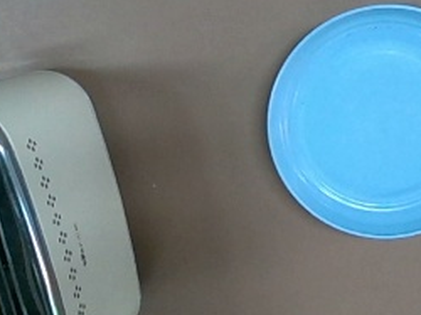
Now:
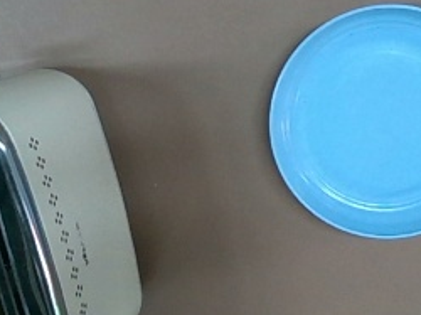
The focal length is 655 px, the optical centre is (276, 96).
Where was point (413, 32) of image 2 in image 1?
[411, 32]
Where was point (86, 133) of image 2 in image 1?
[84, 134]
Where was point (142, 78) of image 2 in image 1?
[140, 79]
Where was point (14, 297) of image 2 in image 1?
[12, 298]
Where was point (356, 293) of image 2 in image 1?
[354, 294]
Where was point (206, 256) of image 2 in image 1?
[205, 257]
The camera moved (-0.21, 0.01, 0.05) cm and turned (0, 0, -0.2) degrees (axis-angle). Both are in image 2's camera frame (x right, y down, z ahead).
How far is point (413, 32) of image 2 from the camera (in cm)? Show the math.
Same point in image 1: (411, 32)
Lens distortion: small
Without the rotation = (411, 32) rotated by (0, 0, 0.2) degrees = (411, 32)
Shift in x = 411 - 413 = -2 px, too small to triangulate
Depth by eye ~ 54.0 cm
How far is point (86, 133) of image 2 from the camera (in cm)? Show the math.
Same point in image 1: (84, 134)
Lens distortion: small
Without the rotation = (84, 134) rotated by (0, 0, 0.2) degrees = (84, 133)
Shift in x = 84 - 86 = -2 px, too small to triangulate
Depth by eye ~ 51.5 cm
